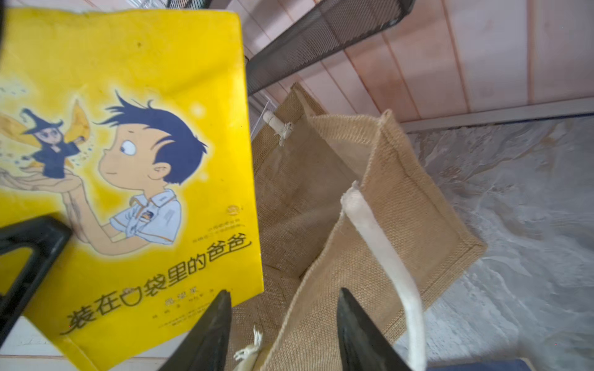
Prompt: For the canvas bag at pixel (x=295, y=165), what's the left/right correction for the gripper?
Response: Right by 1.3 cm.

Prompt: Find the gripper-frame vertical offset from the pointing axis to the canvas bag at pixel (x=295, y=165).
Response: Down by 3.6 cm.

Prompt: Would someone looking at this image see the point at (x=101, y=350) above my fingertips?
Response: No.

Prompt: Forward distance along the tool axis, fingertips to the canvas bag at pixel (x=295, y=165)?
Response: 24.3 cm.

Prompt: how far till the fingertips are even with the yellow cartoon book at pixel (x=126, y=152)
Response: 3.7 cm.

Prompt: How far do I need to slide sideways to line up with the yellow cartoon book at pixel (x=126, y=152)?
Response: Left by 8.1 cm.

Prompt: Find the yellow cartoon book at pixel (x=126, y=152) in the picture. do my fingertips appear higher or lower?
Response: Lower.

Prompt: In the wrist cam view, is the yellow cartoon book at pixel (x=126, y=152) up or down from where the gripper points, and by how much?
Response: Up by 5.4 cm.

